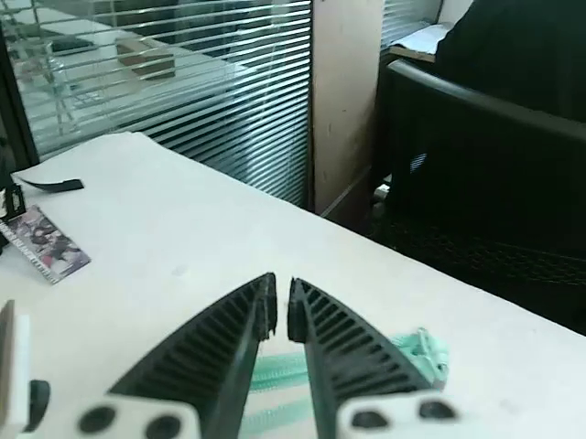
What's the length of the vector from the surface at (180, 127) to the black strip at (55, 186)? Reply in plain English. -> Straight line: 0.428 m.
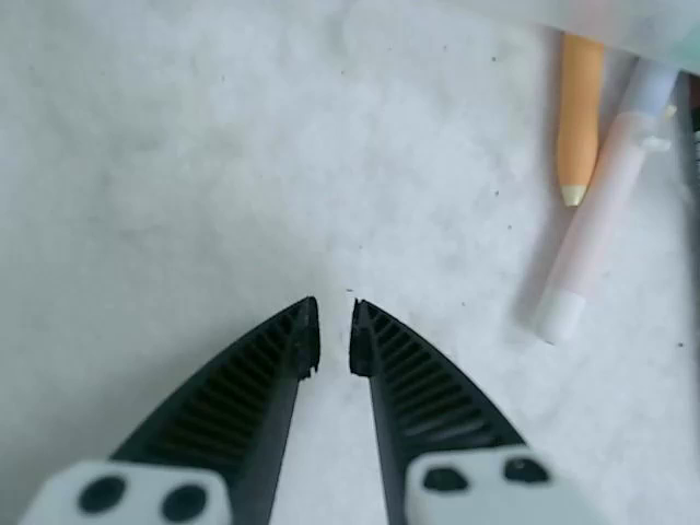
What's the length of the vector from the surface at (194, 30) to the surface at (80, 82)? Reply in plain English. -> Straight line: 0.040 m.
